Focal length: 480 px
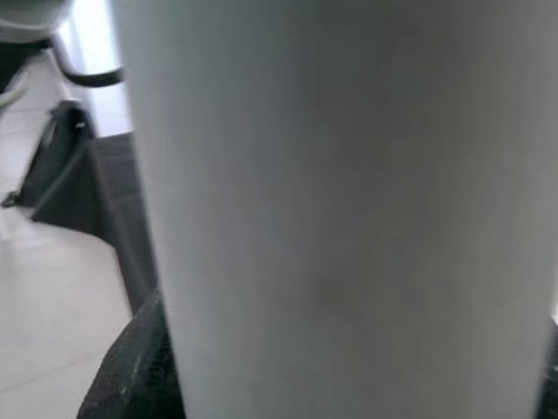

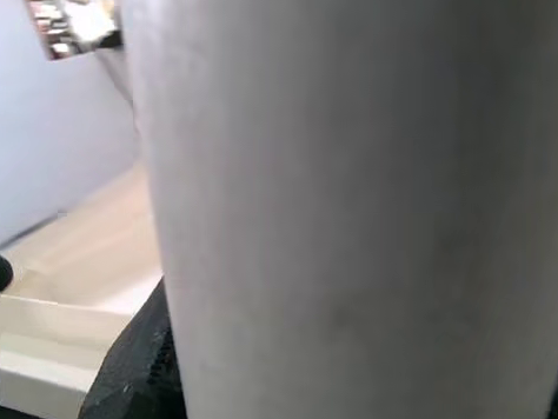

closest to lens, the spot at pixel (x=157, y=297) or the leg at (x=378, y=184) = leg at (x=378, y=184)
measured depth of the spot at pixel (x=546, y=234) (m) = 0.051
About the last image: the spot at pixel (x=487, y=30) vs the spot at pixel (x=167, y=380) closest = spot at pixel (x=487, y=30)
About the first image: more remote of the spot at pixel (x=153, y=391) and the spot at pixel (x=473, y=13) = spot at pixel (x=153, y=391)
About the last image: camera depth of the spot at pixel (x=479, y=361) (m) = 0.056
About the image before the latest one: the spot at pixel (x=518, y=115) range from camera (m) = 0.046
